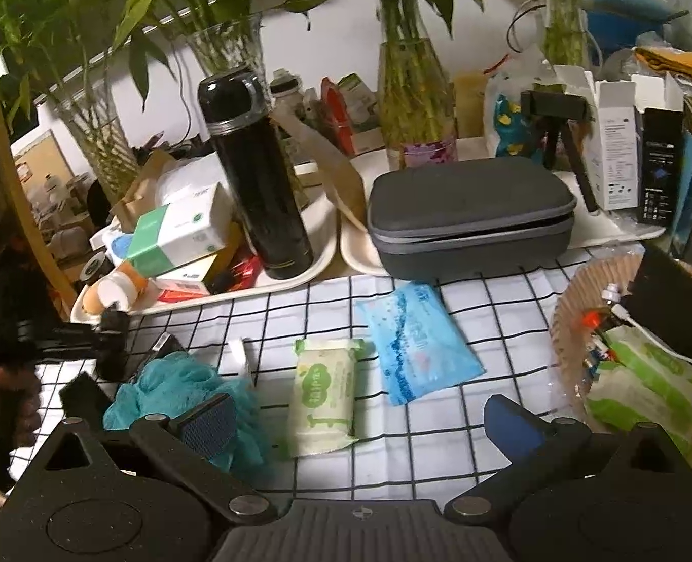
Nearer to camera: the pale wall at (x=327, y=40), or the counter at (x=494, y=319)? counter
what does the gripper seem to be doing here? it looks like it's about to pick up or tidy one of the items on the checked cloth.
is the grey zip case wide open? no, it's closed
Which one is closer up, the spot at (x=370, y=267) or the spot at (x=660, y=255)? spot at (x=660, y=255)
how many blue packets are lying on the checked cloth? just one
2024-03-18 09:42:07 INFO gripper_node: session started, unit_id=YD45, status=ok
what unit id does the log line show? YD45
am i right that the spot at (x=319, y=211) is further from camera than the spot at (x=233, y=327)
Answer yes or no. Yes.
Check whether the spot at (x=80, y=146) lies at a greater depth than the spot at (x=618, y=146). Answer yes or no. Yes.
